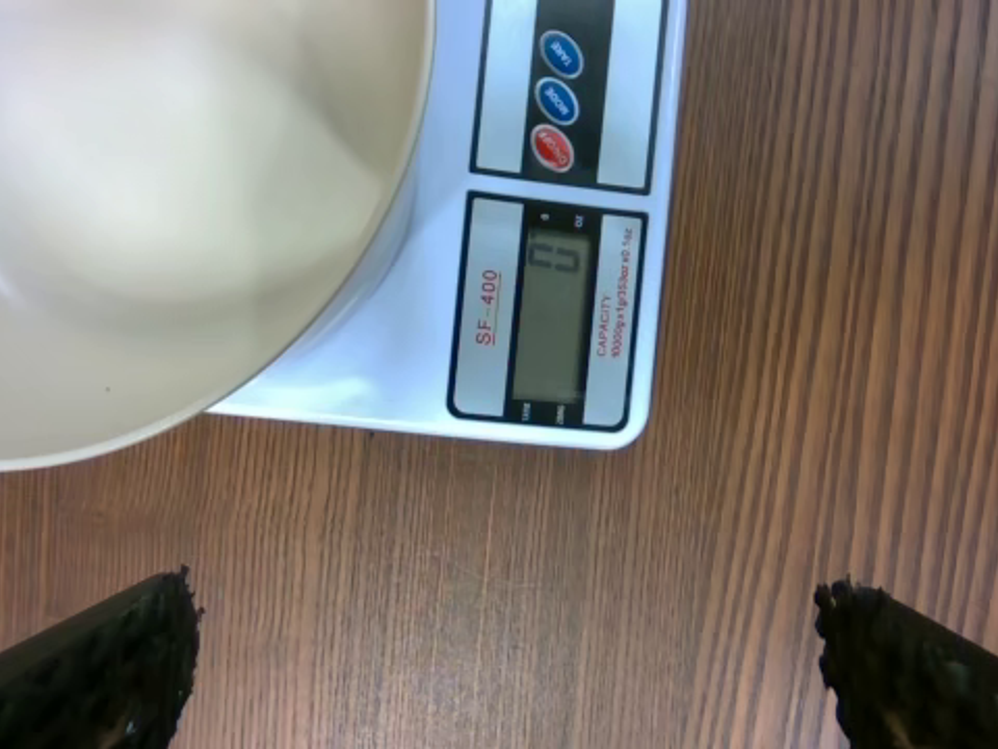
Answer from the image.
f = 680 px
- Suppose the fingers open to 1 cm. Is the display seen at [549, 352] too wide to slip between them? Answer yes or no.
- yes
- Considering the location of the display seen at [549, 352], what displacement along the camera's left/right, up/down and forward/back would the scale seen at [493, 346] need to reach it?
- right 1.7 cm, then down 0.2 cm, then forward 0.2 cm
